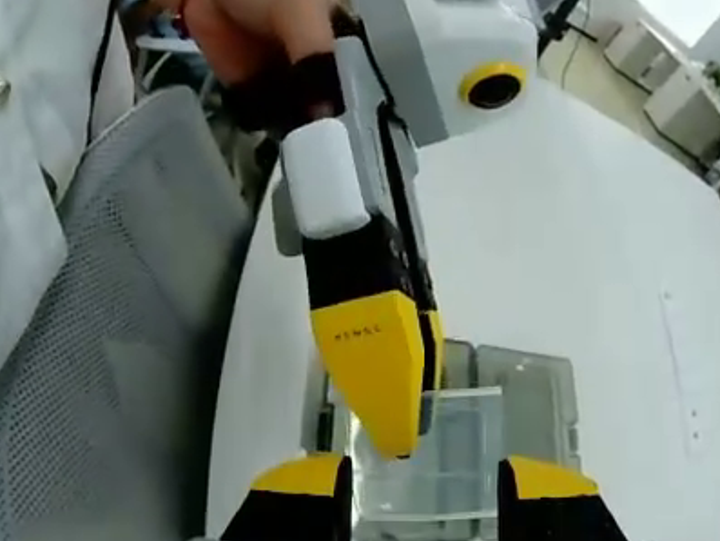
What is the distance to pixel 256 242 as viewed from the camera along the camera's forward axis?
1.143ft

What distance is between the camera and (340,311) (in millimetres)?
101

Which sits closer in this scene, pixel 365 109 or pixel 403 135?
pixel 365 109

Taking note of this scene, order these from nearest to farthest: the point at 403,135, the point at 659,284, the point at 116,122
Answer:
the point at 403,135 < the point at 116,122 < the point at 659,284

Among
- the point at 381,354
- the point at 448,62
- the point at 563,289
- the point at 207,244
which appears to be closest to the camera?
the point at 381,354

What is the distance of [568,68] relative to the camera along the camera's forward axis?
108.82 inches

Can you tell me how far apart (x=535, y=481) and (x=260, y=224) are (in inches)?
12.90

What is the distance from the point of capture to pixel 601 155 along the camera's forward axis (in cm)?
60.8

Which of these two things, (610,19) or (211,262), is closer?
(211,262)

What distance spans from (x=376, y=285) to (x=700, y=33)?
582.5 cm

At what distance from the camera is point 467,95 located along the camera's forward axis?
139 millimetres

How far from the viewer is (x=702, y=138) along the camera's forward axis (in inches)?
100.78

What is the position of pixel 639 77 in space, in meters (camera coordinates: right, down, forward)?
(3.220, -2.433, 3.275)

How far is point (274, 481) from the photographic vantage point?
8.4cm

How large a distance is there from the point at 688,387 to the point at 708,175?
411.2cm

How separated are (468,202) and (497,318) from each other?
0.489ft

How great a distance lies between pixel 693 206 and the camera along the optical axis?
673 millimetres

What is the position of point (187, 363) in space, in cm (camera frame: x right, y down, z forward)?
(-14.6, 7.4, 29.1)

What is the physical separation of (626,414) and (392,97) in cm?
43.0

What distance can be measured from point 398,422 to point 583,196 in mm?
554

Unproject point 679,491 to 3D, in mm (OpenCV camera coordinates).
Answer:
(400, 289, 303)

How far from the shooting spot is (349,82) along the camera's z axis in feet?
0.351
